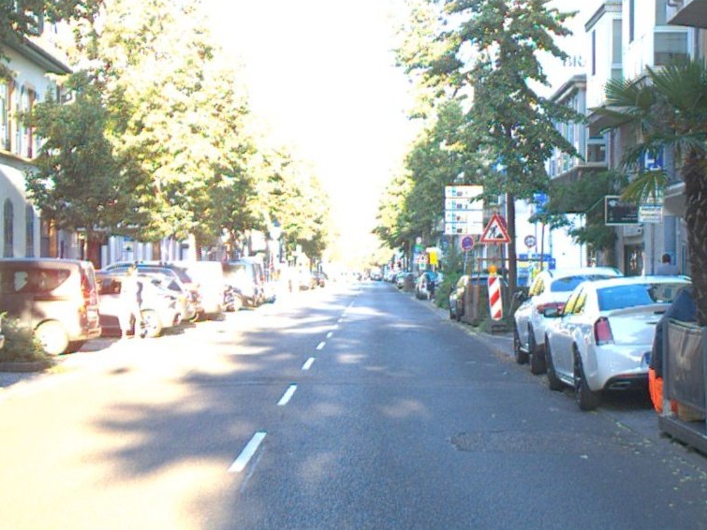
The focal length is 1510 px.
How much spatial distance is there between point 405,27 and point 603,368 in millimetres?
25353

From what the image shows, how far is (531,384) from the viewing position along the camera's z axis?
21.6 m

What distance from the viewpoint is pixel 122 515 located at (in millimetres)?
9726

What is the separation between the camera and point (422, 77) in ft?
134

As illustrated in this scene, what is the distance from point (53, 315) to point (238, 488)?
61.9ft

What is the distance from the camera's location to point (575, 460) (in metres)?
12.6

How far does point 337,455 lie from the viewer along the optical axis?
1298 cm

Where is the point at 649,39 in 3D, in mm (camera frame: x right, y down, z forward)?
(7113, -5152, 36151)

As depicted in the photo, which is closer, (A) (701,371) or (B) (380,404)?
(A) (701,371)

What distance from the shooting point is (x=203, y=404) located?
18039 mm

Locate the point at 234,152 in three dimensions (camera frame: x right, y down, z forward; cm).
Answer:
(-408, -370, 5206)

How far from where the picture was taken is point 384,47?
39202 millimetres

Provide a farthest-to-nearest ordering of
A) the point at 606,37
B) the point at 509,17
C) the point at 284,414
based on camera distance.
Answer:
the point at 606,37 > the point at 509,17 > the point at 284,414

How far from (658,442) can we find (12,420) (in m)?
7.05

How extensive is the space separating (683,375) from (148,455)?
492 cm

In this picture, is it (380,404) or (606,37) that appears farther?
(606,37)

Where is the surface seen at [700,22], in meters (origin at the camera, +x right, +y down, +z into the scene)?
(7.55, -5.04, 32.65)

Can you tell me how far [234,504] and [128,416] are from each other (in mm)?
6861

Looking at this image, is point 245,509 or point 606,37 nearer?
point 245,509

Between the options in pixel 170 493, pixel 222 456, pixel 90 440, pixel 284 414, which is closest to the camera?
pixel 170 493

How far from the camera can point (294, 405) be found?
17585mm

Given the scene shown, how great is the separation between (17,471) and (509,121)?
27333mm

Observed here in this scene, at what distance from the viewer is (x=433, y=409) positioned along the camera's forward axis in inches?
690
